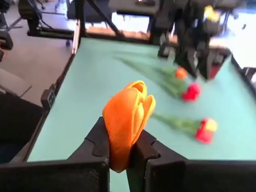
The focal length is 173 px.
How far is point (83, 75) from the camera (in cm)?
68.8
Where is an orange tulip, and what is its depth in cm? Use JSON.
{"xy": [128, 128], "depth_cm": 7.8}
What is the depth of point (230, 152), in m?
0.489
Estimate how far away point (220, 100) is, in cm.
63.3
